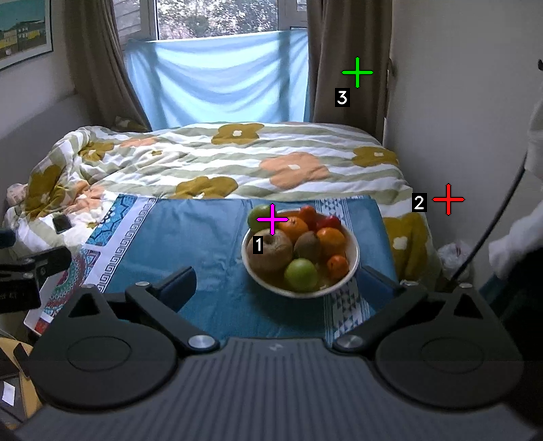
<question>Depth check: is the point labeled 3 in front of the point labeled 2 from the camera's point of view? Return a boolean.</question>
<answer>False</answer>
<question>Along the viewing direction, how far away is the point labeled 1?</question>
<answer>Around 17.2 inches</answer>
